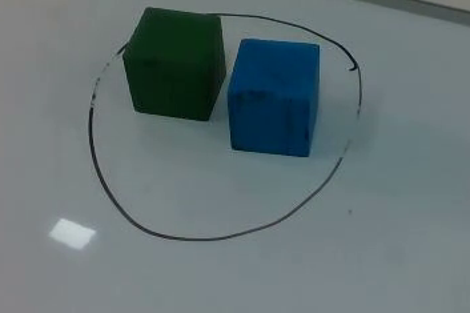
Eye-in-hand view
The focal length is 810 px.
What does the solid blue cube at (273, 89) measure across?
5 cm.
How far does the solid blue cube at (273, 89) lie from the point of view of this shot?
47 cm.
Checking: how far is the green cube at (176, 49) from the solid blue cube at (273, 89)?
7 cm.
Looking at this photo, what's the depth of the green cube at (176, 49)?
49 cm.
